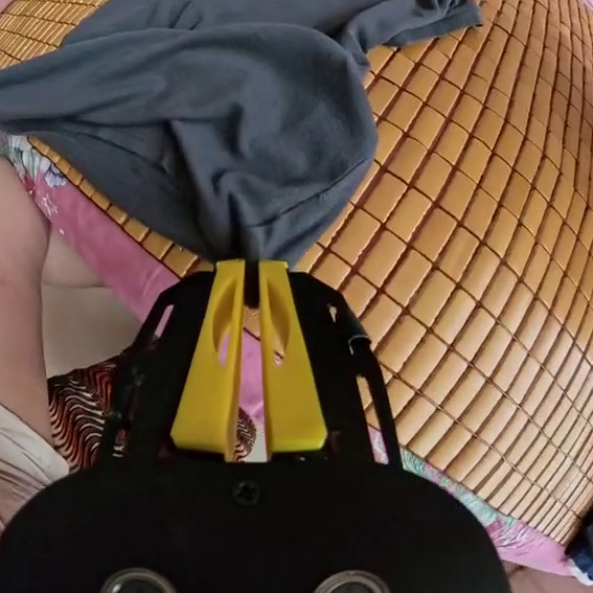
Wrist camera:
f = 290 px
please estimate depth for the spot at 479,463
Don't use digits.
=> Twenty-two centimetres
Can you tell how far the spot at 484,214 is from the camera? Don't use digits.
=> Twenty-two centimetres
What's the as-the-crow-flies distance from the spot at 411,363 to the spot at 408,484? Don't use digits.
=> Eighteen centimetres
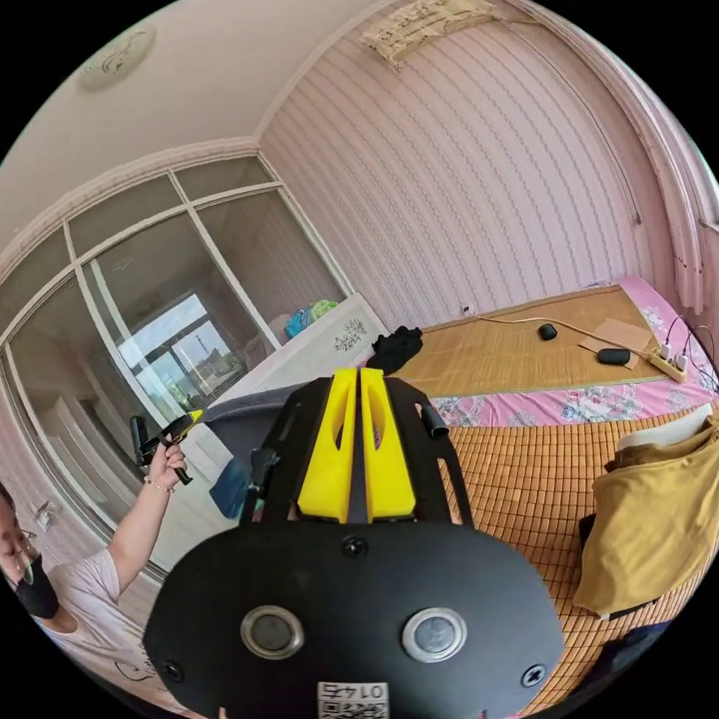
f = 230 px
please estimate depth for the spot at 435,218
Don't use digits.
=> One hundred forty-five centimetres
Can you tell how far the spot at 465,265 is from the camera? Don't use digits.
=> One hundred fifty-four centimetres
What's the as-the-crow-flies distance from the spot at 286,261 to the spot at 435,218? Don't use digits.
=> One hundred thirty-four centimetres
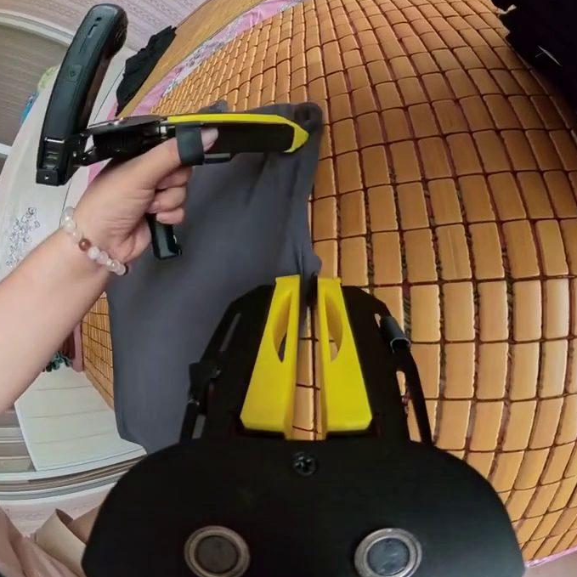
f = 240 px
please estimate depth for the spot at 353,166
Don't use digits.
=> Nineteen centimetres
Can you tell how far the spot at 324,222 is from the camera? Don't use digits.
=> Twenty centimetres
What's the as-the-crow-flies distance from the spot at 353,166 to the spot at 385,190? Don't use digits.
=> Four centimetres
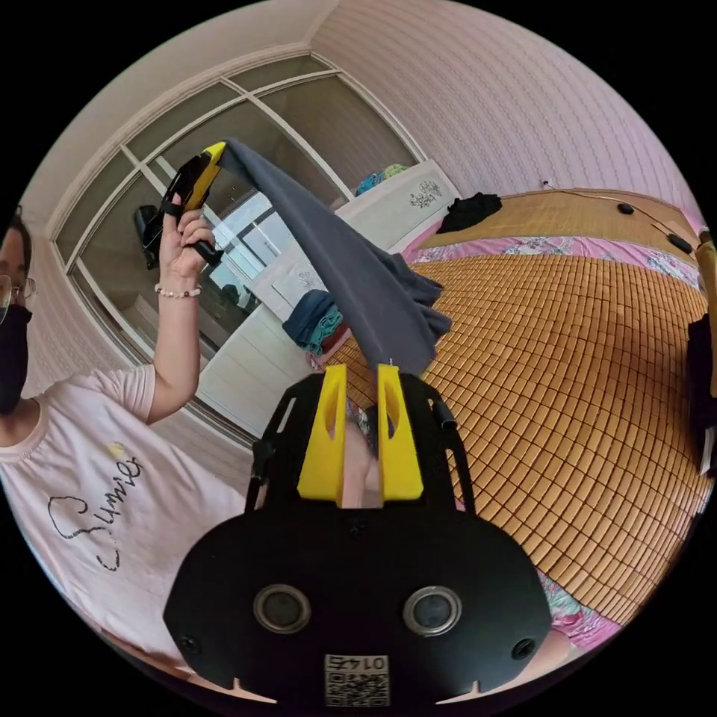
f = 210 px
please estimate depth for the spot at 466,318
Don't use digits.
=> Sixty-two centimetres
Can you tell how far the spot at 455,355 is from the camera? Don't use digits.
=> Fifty-six centimetres
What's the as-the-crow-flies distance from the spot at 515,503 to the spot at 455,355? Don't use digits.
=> Forty-one centimetres
